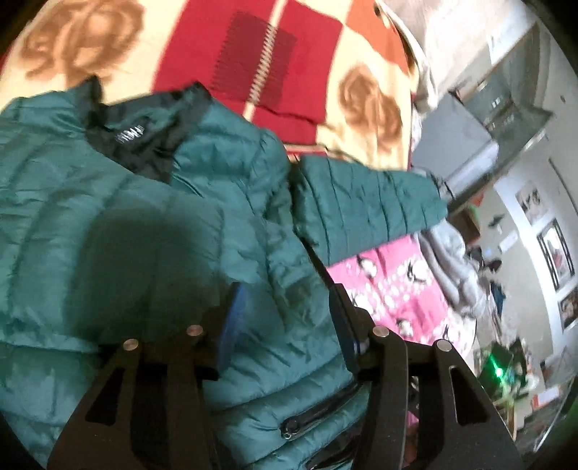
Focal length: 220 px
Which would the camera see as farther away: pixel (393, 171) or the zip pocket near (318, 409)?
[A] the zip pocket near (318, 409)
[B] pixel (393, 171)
B
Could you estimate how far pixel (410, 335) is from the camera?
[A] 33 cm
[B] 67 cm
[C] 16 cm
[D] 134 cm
A
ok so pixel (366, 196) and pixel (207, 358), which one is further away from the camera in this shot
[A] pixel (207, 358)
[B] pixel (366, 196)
B
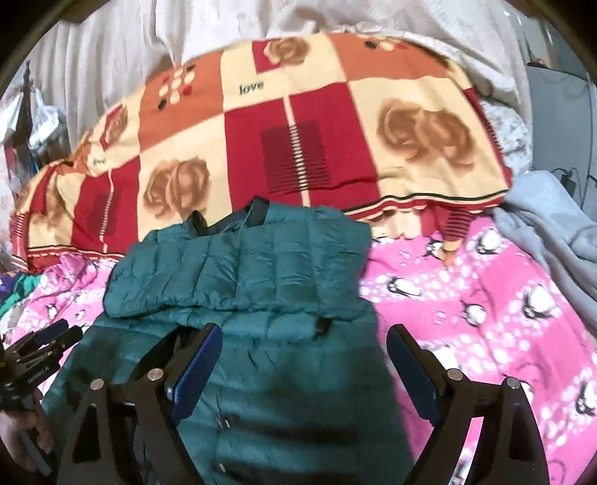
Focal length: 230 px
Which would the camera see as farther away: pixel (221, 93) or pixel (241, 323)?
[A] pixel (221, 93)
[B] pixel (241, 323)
A
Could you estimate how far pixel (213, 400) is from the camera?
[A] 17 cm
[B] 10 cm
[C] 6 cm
A
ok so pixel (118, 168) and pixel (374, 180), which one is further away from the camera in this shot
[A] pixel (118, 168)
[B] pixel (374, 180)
A
